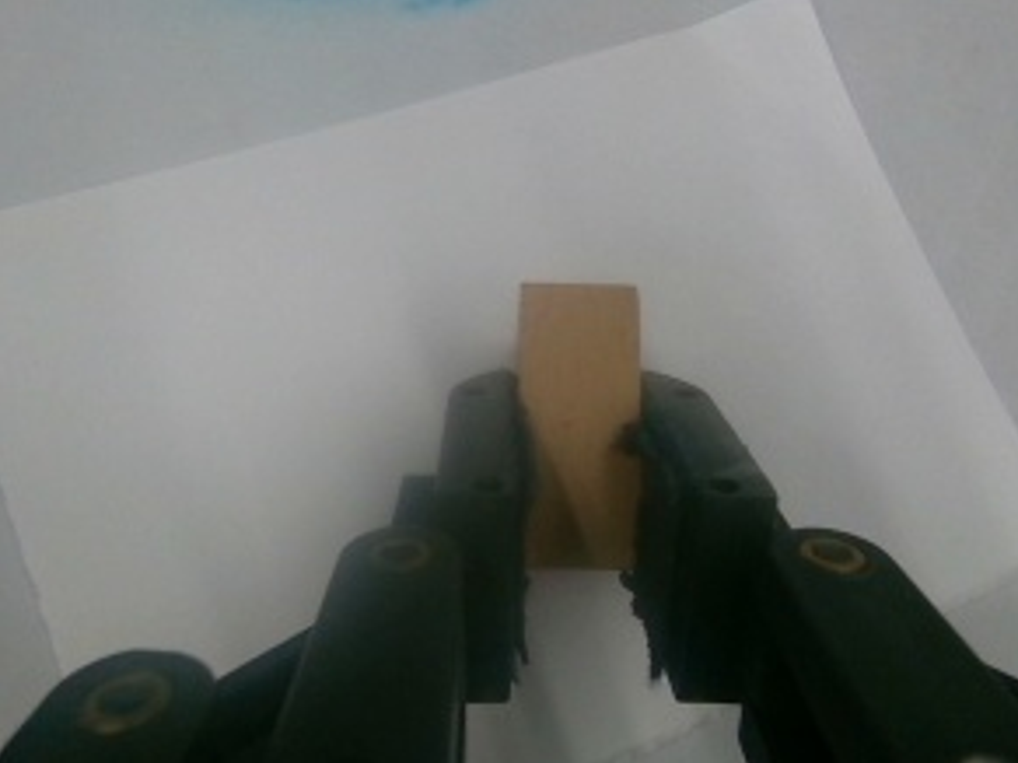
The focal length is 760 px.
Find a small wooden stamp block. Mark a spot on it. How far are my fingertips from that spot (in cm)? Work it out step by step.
Where the fingertips would meet: pixel (569, 460), depth ≈ 11.2 cm
Small wooden stamp block: pixel (578, 418), depth ≈ 9.2 cm
Ahead = object depth - fingertip depth = 9.2 - 11.2 = -2.0 cm
Right of the fingertips ≈ 0.0 cm
Down from the fingertips ≈ -0.6 cm
Total distance = √(ahead² + right² + down²) = √((-2.0)² + 0.0² + (-0.6)²) = 2.1 cm
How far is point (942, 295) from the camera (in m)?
0.126
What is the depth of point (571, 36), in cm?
13.0
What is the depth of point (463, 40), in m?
0.128
